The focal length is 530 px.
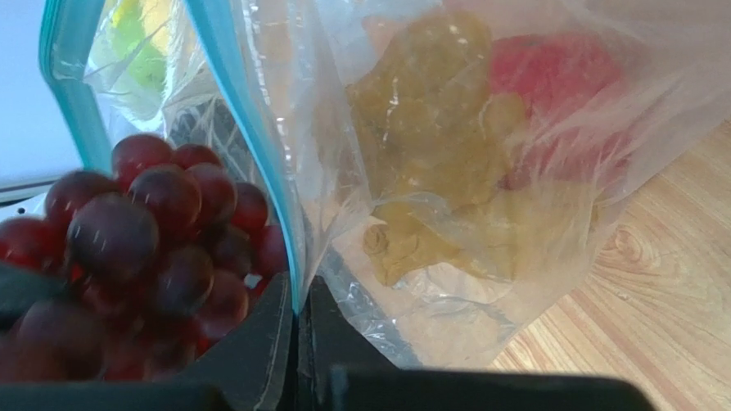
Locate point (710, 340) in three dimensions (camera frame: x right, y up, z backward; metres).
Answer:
(0.148, -0.059, -0.246)

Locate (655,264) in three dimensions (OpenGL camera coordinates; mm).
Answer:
(130, -27, -256)

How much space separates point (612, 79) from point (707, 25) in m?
0.037

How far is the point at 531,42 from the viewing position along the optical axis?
0.841 feet

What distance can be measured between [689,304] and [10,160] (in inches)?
30.69

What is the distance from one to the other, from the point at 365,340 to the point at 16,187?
2.621ft

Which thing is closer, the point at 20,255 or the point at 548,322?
the point at 20,255

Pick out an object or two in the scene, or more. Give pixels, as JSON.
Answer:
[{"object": "zipper", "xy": [228, 63]}, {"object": "zip-top bag", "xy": [468, 113]}]

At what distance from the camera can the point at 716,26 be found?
8.84 inches

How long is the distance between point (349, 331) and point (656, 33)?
8.26 inches

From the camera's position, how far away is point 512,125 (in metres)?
0.253

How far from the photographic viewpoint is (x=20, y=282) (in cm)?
11.1

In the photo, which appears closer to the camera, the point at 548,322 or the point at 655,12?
the point at 655,12

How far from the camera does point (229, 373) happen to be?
7.6 centimetres

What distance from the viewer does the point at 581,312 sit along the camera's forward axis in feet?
0.938

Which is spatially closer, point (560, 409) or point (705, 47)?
point (560, 409)

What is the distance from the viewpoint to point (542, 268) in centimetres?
27.9

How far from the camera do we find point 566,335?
0.294m
